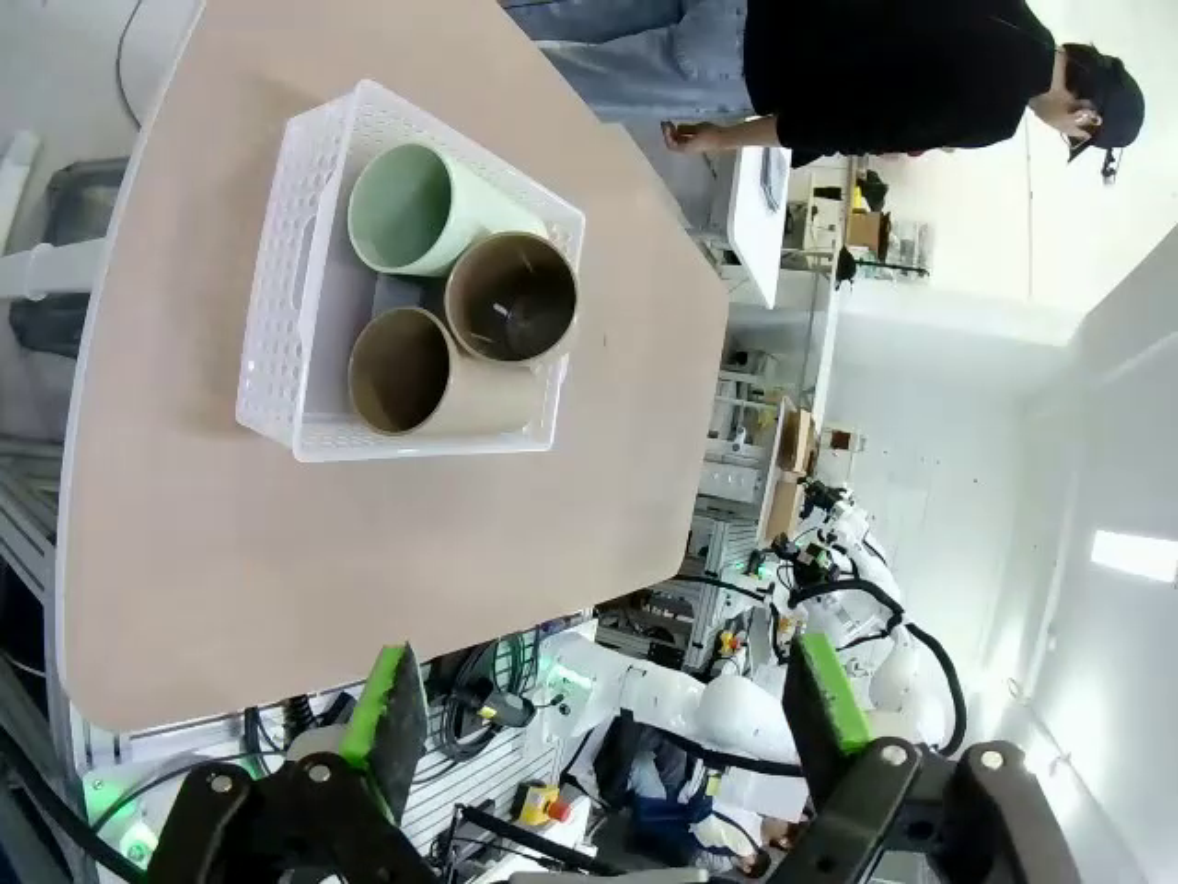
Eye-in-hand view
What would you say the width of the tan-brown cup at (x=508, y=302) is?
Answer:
Approximately 3.4 in.
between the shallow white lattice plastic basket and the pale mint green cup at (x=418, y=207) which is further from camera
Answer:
The pale mint green cup.
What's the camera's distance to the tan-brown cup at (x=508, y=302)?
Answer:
Approximately 18.3 in.
